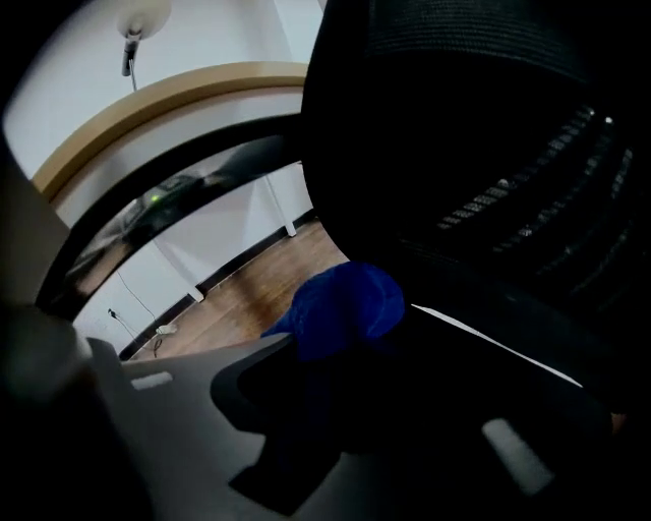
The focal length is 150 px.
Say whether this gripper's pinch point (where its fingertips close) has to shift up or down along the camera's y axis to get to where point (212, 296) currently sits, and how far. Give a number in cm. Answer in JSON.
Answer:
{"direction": "down", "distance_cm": 23.6}

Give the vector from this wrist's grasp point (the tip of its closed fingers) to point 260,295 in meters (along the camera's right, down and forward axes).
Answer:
(-0.367, 0.182, 0.771)

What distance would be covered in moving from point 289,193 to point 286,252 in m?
0.501

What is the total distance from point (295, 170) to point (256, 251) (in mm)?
743

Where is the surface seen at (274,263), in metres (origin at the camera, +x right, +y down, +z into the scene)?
(-0.357, 0.046, 1.096)

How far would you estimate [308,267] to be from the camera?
3.222 feet

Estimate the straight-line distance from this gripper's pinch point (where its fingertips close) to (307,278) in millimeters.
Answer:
808

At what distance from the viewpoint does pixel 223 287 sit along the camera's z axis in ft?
3.313

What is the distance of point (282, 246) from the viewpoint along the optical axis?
1237 mm

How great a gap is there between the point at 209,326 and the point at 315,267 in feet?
2.524

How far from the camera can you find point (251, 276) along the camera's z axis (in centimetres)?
103.5

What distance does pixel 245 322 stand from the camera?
74.8 cm

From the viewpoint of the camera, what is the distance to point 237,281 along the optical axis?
1.028 meters

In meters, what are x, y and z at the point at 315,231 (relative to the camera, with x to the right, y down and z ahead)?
(-0.061, -0.217, 1.307)

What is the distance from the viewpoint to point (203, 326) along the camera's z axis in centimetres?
77.1

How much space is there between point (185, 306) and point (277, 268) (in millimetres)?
798

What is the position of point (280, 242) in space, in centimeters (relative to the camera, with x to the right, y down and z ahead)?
(-36.6, -12.1, 128.9)

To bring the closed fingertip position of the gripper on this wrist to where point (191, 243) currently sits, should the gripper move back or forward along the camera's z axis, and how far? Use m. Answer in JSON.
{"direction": "forward", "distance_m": 0.748}

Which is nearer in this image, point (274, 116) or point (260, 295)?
point (274, 116)

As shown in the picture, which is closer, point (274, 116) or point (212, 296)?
point (274, 116)

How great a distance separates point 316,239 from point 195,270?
94.2cm

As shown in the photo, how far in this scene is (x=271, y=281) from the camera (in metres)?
0.949

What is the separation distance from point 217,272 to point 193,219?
425 millimetres

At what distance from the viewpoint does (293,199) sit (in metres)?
1.274
